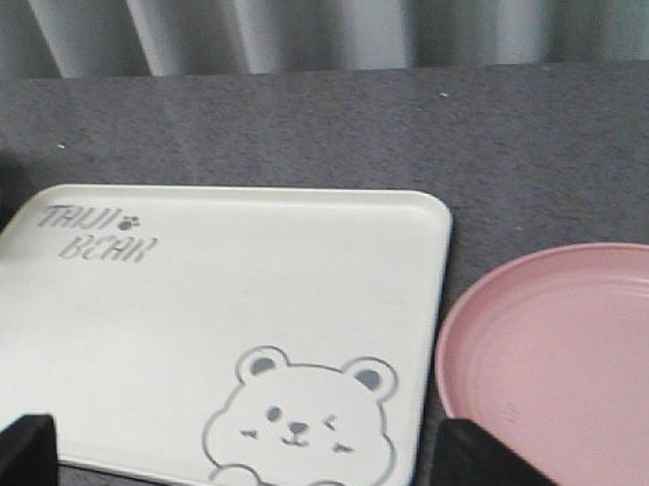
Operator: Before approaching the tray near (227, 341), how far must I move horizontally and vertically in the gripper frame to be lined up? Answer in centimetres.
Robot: left: 1.3 centimetres, down: 12.1 centimetres
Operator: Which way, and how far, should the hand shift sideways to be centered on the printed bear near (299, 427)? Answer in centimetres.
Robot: right: 3.1 centimetres
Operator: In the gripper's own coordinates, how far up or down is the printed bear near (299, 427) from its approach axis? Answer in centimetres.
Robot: down: 14.2 centimetres
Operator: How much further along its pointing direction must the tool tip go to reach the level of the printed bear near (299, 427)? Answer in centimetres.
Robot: 23.6 centimetres
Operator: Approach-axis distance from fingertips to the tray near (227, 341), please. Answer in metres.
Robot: 0.309 metres
